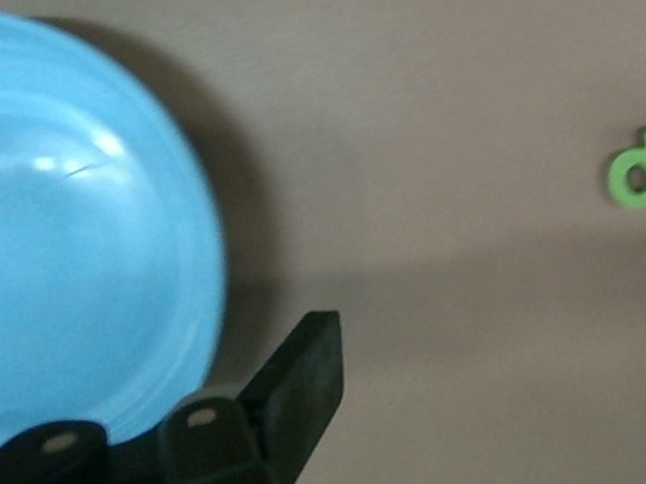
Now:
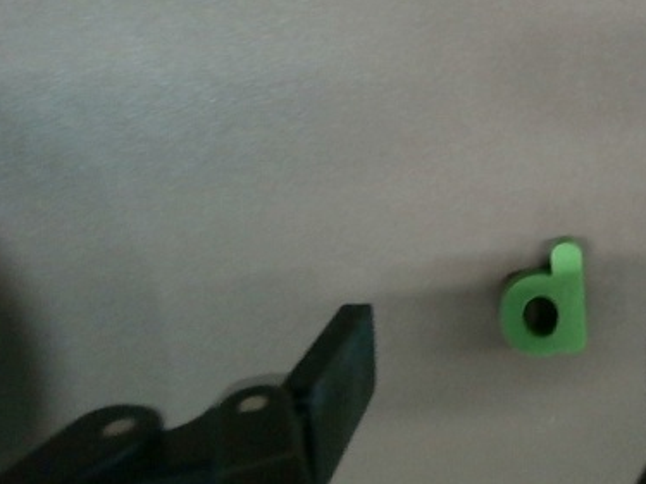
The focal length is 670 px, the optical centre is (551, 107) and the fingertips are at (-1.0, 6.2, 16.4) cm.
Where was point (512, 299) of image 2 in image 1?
[616, 167]
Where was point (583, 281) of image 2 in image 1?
out of view
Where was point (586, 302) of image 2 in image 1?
out of view
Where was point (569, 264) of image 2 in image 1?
out of view
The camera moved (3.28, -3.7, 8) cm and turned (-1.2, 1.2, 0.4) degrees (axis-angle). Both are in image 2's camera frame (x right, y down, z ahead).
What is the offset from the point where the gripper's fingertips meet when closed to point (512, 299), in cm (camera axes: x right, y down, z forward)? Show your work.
In image 1: (616, 167)
Lens distortion: small
Corrected for the turn = (616, 167) rotated by (1.2, -1.2, -0.4) degrees = (602, 152)
Disparity in y = 152 - 299 = -147 px
Pixels from centre = 152 - 107 = 45 px
Depth = (focal length * move down - pixels from centre * move ahead) / disparity = (670 * (-3.7) - 45 * 8) / (-147) = (-2479 - 360) / (-147) = -2839 / (-147) = 19.3 cm
Right of the camera = (x - centre x) * depth / focal length = (512 - 551) * 19.3 / 670 = -1.1 cm
Down from the camera = (y - centre y) * depth / focal length = (299 - 107) * 19.3 / 670 = 5.5 cm
Offset = (right, down, depth) - fingertips = (-1.1, 5.5, 19.3) - (-1.0, 6.2, 16.4) = (-0.1, -0.7, 2.9) cm
Between the fingers? no
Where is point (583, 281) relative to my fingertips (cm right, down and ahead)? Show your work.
In image 1: out of view, so can't triangulate
Depth by eye: about 18.9 cm
Right of the camera = (x - centre x) * depth / focal length = (583 - 551) * 18.9 / 670 = 0.9 cm
Down from the camera = (y - centre y) * depth / focal length = (281 - 107) * 18.9 / 670 = 4.9 cm
Offset = (right, down, depth) - fingertips = (0.9, 4.9, 18.9) - (-1.0, 6.2, 16.4) = (1.9, -1.3, 2.5) cm
Between the fingers? no
